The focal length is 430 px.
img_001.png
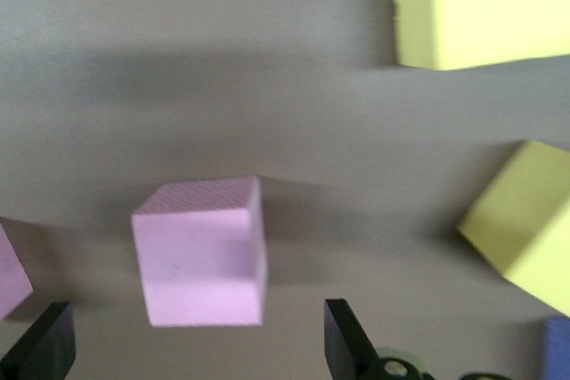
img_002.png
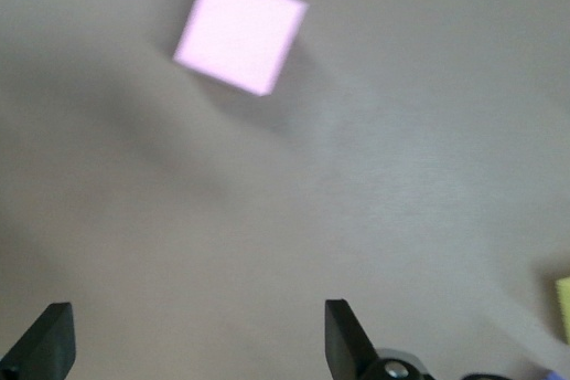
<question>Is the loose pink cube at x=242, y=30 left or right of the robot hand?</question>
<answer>Right</answer>
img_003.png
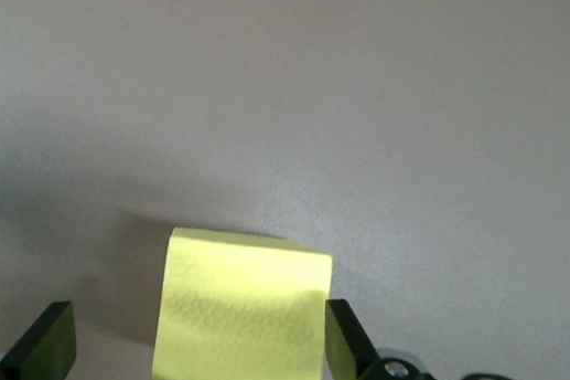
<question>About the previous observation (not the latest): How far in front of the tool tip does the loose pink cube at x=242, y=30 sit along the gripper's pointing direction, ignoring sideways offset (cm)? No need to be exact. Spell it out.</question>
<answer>Eleven centimetres</answer>
